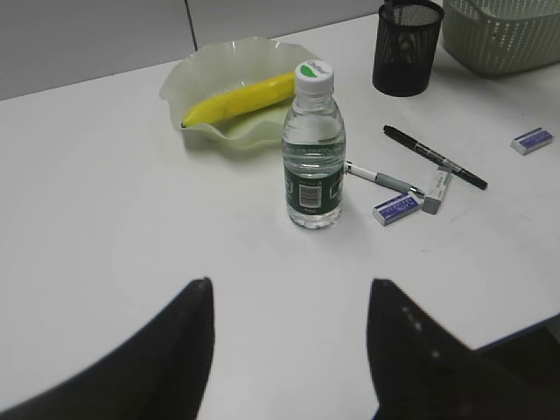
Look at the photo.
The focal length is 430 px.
Q1. After turning this image 90 degrees to the right, is the grey pen near (380,178) in the top or bottom half?
A1. Bottom

Q2. Sorting the image centre and the eraser near (391,210) by x descending, which comes first, the centre or the object?
A2. The object

Q3. If the left and right halves of the photo were swapped, would the grey pen near (380,178) end up in the right half?
A3. No

